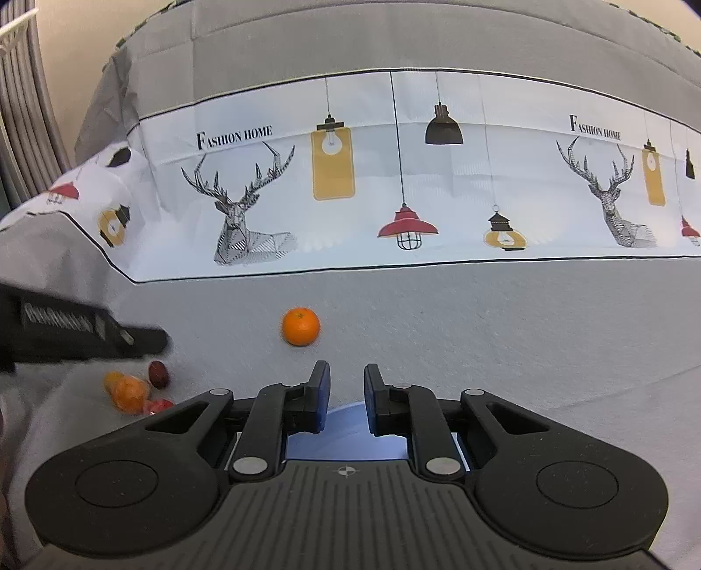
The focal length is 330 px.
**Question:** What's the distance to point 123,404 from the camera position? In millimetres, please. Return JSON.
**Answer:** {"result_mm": 245}

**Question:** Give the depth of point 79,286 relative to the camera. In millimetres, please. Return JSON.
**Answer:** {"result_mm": 337}

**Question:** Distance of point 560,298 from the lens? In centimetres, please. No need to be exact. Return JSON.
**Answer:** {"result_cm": 33}

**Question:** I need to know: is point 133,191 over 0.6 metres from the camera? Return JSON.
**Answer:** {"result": false}

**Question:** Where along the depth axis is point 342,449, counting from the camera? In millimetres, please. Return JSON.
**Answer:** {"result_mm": 217}

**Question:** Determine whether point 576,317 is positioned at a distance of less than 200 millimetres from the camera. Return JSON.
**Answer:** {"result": false}

